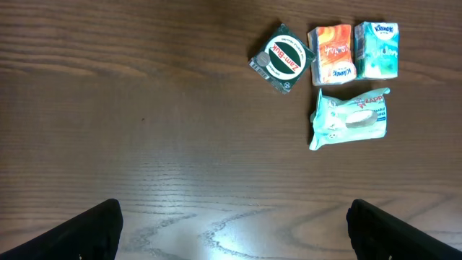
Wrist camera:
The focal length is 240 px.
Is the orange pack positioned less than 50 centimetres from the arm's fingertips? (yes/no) yes
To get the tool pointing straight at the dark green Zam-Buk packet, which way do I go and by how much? Roughly 6.6 centimetres to the right and 2.4 centimetres up.
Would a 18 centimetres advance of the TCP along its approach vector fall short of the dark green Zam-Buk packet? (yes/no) yes
